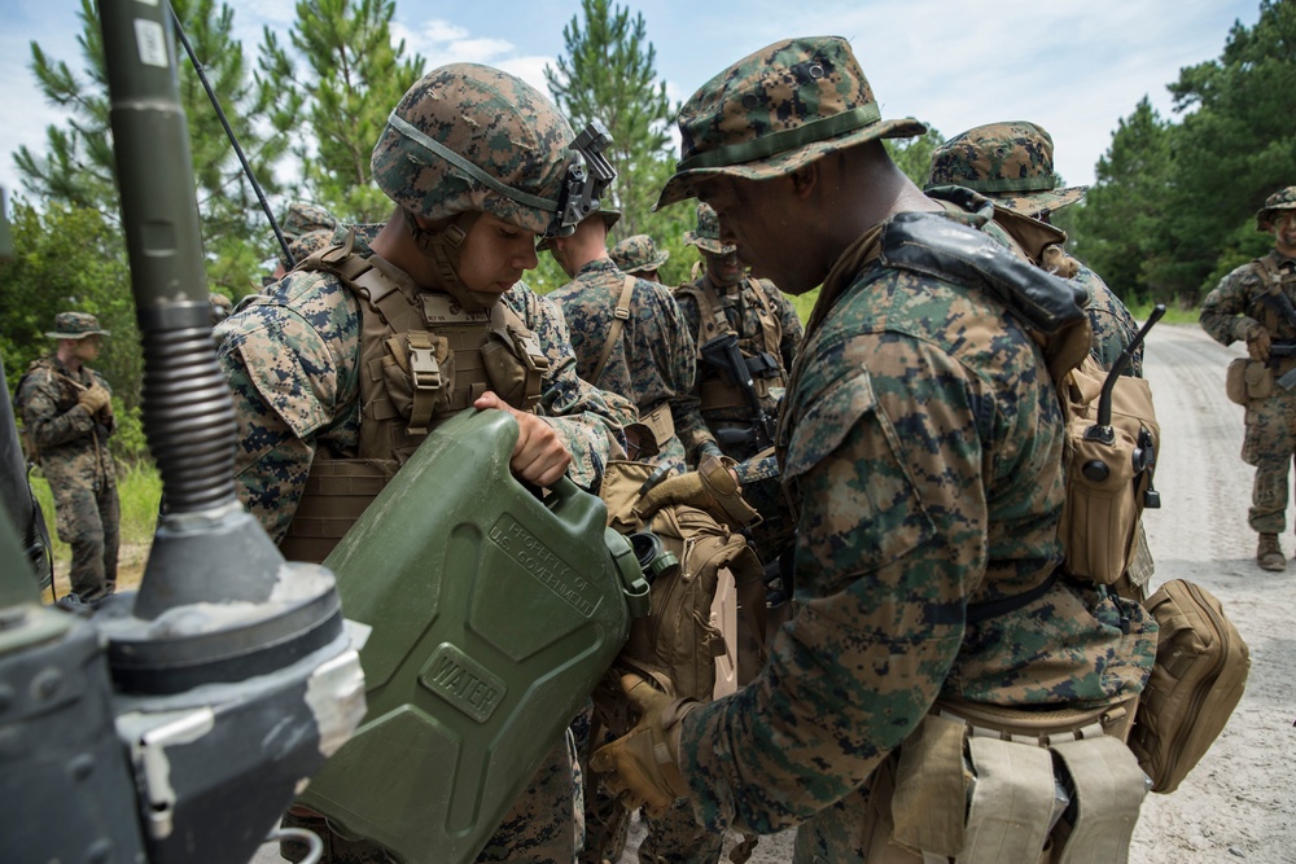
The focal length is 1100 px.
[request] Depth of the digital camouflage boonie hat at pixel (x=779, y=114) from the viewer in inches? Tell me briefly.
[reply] Maybe 46.4 inches.
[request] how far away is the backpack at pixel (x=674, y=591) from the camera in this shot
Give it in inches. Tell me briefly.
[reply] Depth: 53.0 inches.
